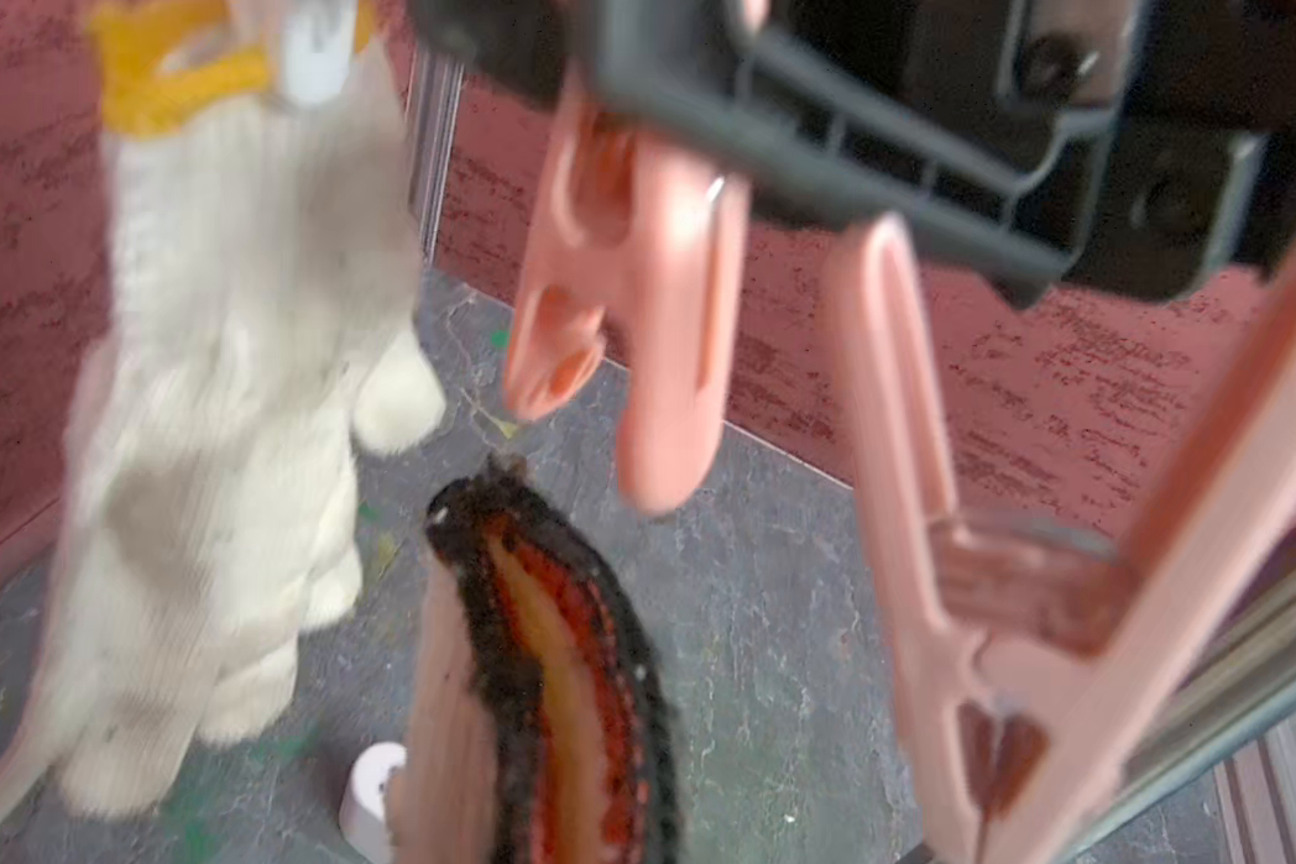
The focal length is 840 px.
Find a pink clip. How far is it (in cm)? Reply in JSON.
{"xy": [637, 232], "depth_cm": 7.9}
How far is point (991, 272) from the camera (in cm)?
9.8
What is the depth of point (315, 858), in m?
0.40
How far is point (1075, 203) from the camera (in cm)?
10.2
